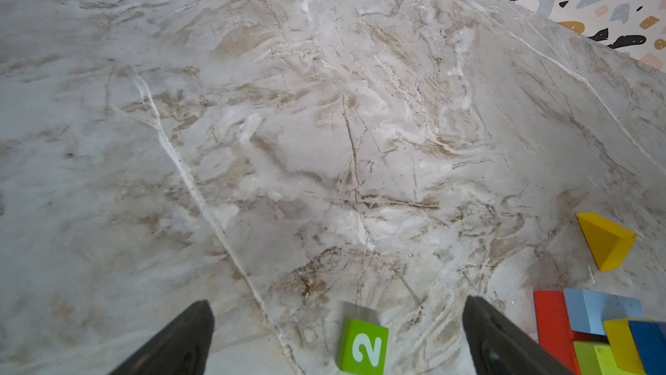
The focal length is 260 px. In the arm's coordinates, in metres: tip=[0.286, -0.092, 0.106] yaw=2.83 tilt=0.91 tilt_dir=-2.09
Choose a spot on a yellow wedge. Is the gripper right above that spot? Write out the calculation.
Yellow wedge: at (606, 241)
Spot straight below the gripper: (301, 305)
Offset right in the picture ≈ 0.307 m
Offset up in the picture ≈ 0.052 m
Picture right, in the arm's axes = (cos(yaw), sin(yaw)) = (cos(2.83), sin(2.83)) = (-0.952, 0.307)
Picture up, in the arm's axes = (-sin(yaw), cos(yaw)) = (-0.307, -0.952)
Move = offset right · picture right + offset up · picture up = 0.307 · (-0.952, 0.307) + 0.052 · (-0.307, -0.952) = (-0.308, 0.045) m
Target = tip + move = (0.286, -0.092) + (-0.308, 0.045) = (-0.022, -0.047) m
Distance to move = √((-0.308)² + 0.045²) = 0.311 m
Lined up (within 0.02 m)? 0.311 ≥ 0.02, so no
